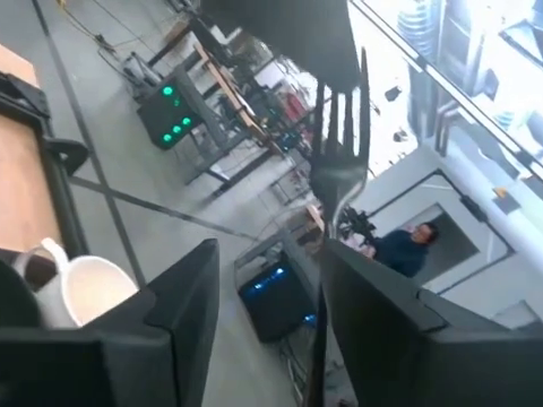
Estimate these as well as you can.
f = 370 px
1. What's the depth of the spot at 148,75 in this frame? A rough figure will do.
366 centimeters.
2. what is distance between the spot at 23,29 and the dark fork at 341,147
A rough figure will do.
Approximately 315 centimeters.
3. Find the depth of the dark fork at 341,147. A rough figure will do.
16 centimeters or so.
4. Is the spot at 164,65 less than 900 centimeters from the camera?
Yes.
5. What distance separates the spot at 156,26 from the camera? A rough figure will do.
Its depth is about 435 centimeters.
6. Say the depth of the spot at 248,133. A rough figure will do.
It's roughly 365 centimeters from the lens.
